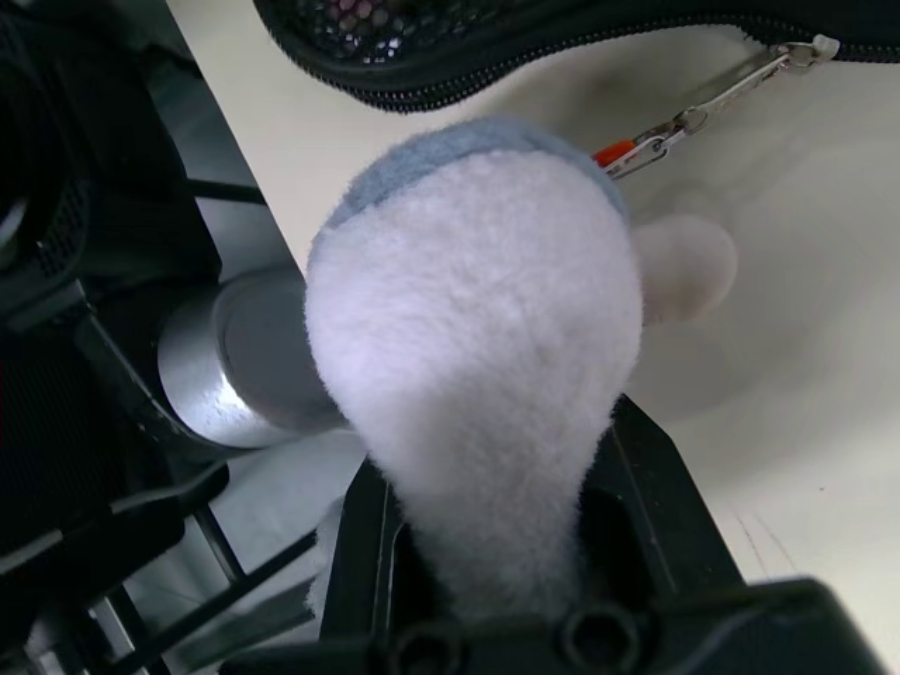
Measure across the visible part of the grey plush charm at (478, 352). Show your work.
Actual size: about 4.3 cm
Opposite edges: (402, 508), (577, 150)
Apparent size = sqrt((577 - 402)^2 + (508 - 150)^2) = 398 px
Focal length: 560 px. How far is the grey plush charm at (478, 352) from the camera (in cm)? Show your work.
Depth = focal length * actual size / apparent size = 560 * 4.3 / 398 = 6.1 cm
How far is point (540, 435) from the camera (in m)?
0.058
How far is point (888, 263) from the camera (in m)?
0.130
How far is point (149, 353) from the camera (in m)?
0.241
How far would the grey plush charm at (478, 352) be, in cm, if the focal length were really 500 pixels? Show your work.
Depth = focal length * actual size / apparent size = 500 * 4.3 / 398 = 5.4 cm
